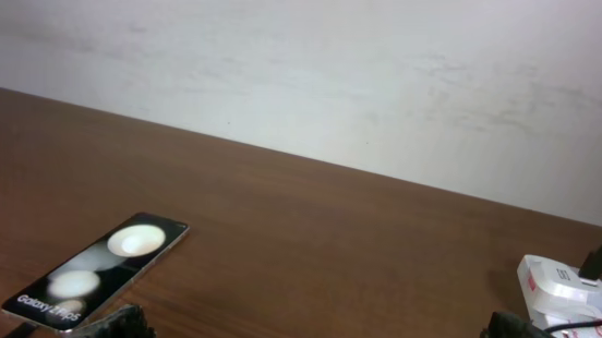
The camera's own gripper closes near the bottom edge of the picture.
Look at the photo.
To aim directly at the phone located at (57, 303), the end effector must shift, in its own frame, down.
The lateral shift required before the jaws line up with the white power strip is 22 cm to the right.
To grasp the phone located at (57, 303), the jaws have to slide left.
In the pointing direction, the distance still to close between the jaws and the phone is 16 cm.
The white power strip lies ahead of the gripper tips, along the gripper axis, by 18 cm.
